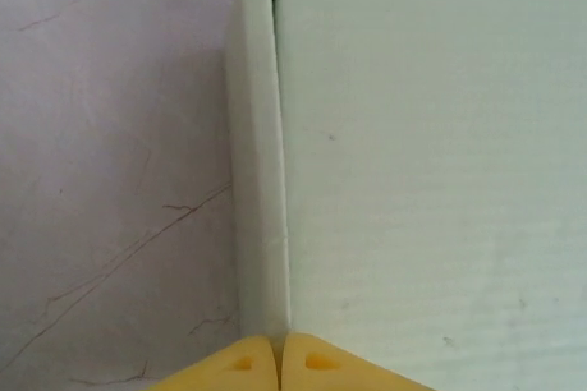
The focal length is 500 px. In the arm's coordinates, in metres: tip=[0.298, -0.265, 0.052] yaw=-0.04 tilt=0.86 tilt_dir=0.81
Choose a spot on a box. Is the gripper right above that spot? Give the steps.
Box: pixel (463, 162)
Where the gripper would land: (191, 341)
Offset right in the picture ≈ 0.052 m
Offset up in the picture ≈ 0.043 m
Picture right, in the arm's axes = (cos(yaw), sin(yaw)) = (cos(-0.04), sin(-0.04)) = (0.999, -0.040)
Picture up, in the arm's axes = (-sin(yaw), cos(yaw)) = (0.040, 0.999)
Move = offset right × picture right + offset up × picture up = 0.052 × (0.999, -0.040) + 0.043 × (0.040, 0.999) = (0.054, 0.041) m
Target = tip + move = (0.298, -0.265) + (0.054, 0.041) = (0.352, -0.224) m
Distance to move = √(0.054² + 0.041²) = 0.068 m
Lined up (within 0.02 m)? 0.068 ≥ 0.02, so no
